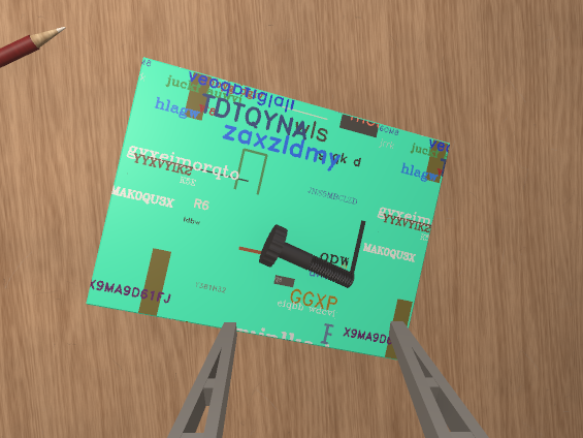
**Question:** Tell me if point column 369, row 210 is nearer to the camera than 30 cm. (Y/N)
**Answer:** Y.

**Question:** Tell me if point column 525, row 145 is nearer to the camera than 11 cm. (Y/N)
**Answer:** N.

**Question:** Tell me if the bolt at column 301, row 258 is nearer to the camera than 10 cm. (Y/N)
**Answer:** N.

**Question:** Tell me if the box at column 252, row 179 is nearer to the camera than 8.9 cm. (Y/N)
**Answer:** N.

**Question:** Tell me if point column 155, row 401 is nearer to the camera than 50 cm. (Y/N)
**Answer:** Y.

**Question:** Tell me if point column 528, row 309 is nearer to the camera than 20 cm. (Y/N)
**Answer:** N.

